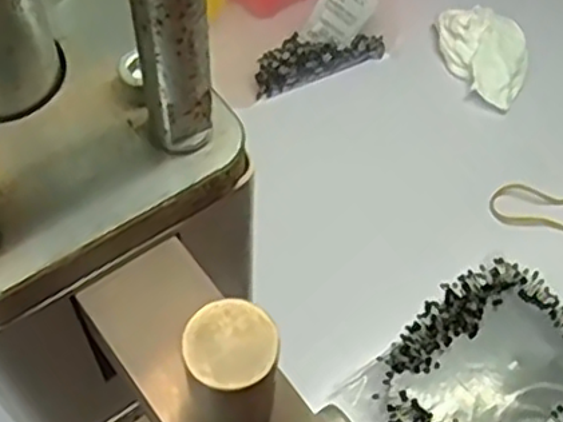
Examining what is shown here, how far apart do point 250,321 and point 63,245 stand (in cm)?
4.3

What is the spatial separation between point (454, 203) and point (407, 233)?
1.42 inches

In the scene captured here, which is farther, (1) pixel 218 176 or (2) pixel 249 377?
(1) pixel 218 176

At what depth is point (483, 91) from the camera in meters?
0.400

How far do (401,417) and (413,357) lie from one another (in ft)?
0.081

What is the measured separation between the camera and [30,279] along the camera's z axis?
0.445 feet

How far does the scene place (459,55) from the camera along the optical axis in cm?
41.2

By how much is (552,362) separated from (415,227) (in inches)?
7.72

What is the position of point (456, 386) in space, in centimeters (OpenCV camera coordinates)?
(6.9, 6.9, 30.7)

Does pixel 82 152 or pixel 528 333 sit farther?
pixel 528 333

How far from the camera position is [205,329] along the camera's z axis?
0.112 m

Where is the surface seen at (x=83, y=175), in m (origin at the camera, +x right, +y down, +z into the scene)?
(-0.036, -0.006, 0.147)

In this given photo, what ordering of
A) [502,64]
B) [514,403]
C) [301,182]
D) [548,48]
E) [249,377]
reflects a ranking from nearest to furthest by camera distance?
[249,377], [514,403], [502,64], [301,182], [548,48]

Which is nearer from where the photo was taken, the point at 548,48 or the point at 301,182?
the point at 301,182

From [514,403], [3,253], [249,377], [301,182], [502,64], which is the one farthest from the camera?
[301,182]

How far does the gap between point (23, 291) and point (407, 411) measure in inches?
7.80

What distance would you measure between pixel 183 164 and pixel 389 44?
0.291 m

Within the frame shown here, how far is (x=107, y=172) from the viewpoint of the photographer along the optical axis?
0.148 m

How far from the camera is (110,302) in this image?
0.147 meters

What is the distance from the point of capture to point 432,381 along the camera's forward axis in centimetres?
30.8

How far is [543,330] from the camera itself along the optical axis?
1.052 feet

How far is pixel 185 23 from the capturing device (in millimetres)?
122

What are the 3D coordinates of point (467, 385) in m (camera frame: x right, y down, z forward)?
(0.073, 0.068, 0.308)
